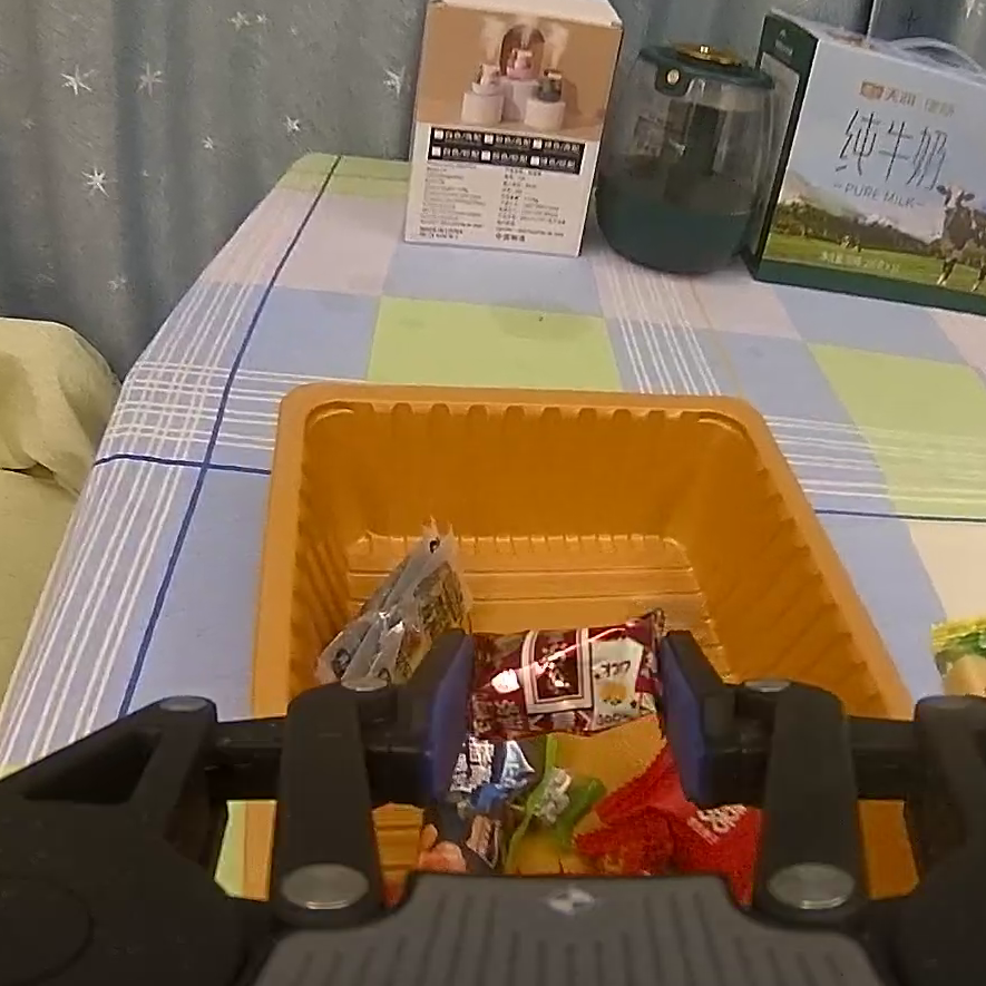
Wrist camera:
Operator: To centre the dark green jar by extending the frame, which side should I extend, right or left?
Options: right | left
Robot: right
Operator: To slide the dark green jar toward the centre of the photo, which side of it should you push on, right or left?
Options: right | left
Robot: right
